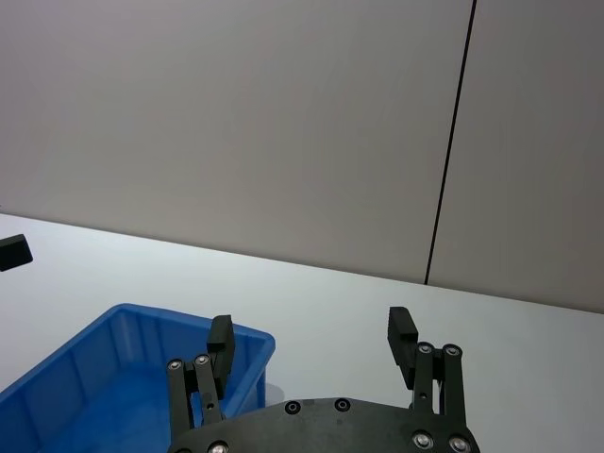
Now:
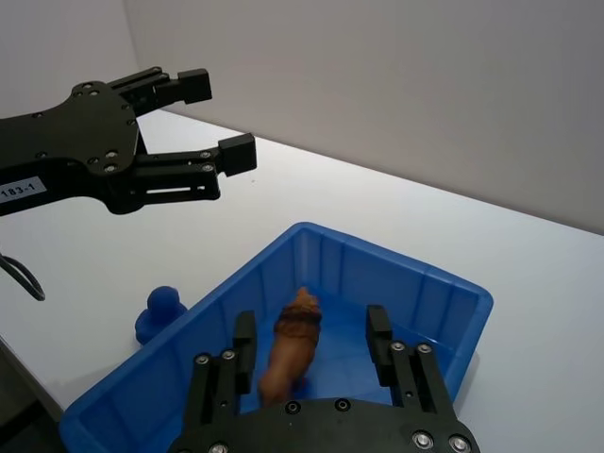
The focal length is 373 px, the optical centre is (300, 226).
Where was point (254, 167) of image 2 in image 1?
[28, 261]
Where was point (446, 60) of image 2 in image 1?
[248, 155]
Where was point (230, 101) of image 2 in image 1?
[65, 198]
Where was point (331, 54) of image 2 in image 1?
[156, 153]
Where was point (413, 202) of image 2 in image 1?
[241, 272]
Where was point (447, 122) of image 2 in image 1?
[259, 202]
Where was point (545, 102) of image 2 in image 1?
[323, 182]
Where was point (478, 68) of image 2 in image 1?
[272, 160]
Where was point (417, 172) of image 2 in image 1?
[245, 246]
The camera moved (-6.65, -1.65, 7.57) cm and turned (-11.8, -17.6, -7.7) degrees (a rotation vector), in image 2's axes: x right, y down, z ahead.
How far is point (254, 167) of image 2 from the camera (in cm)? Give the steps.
Same point in image 1: (28, 261)
Lens distortion: small
Corrected for the turn = (28, 261) rotated by (11.8, 17.6, 7.7) degrees = (176, 159)
Disparity in x = 176 - 254 = -78 px
Pixels from centre = 176 - 300 = -124 px
Depth = (focal length · move right - pixels from centre · move ahead) / disparity = (373 · (-6.65) - (-124) · 7.57) / (-78) = (-2480.45 - (-938.68)) / (-78) = -1541.77 / (-78) = 19.8 cm
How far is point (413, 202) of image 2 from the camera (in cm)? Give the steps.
Same point in image 1: (241, 272)
Lens distortion: small
Corrected for the turn = (241, 272) rotated by (11.8, 17.6, 7.7) degrees = (356, 194)
Disparity in x = 356 - 413 = -57 px
Pixels from centre = 356 - 300 = 56 px
Depth = (focal length · move right - pixels from centre · move ahead) / disparity = (373 · (-6.65) - 56 · 7.57) / (-57) = (-2480.45 - 423.92) / (-57) = -2904.37 / (-57) = 51.0 cm
